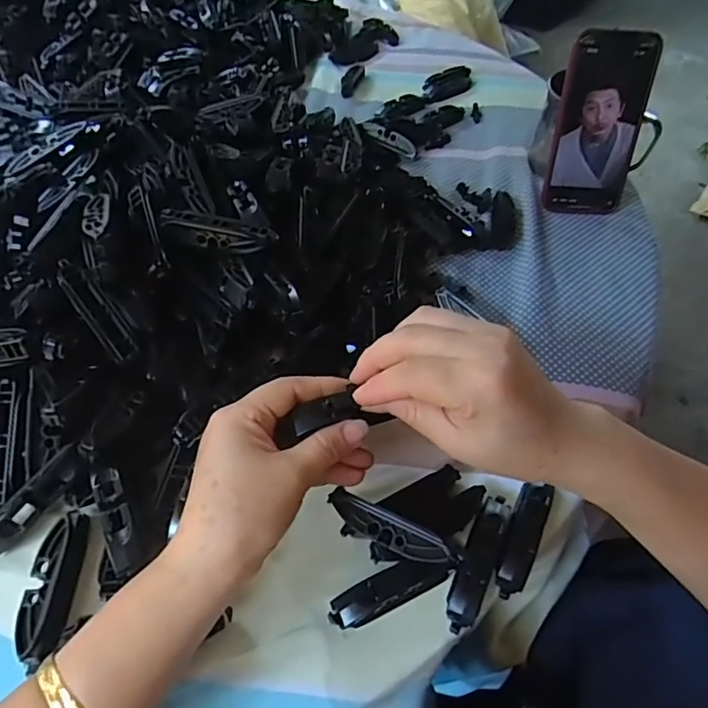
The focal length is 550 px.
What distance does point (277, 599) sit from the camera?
31.3 cm

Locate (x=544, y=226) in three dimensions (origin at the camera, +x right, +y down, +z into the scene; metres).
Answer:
(0.188, -0.126, 0.534)

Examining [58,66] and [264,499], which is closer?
[264,499]

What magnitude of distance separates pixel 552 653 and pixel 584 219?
40.1 centimetres

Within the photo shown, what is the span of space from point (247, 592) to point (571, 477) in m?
0.189

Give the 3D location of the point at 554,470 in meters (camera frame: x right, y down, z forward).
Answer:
(0.098, 0.057, 0.268)

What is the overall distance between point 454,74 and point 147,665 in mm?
744

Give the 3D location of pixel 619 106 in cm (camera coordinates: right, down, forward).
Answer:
(24.9, -23.2, 50.2)

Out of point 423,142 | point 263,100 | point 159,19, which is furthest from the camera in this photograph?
point 159,19

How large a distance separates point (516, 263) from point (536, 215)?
72mm

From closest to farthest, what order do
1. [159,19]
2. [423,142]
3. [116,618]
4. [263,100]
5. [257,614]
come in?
[116,618] → [257,614] → [263,100] → [423,142] → [159,19]

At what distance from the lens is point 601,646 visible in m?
0.418

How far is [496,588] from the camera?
323 millimetres

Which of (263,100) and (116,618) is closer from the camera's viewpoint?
(116,618)

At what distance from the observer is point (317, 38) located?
0.772 metres

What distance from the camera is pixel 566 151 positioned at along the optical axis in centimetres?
53.6

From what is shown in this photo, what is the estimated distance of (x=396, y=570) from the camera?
1.006ft

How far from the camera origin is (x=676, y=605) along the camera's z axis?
1.182 feet

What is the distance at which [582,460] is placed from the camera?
0.271 m

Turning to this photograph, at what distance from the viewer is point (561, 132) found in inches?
20.76

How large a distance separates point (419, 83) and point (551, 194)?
281 millimetres

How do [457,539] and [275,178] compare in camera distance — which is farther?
[275,178]

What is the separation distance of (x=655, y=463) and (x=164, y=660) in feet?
0.824
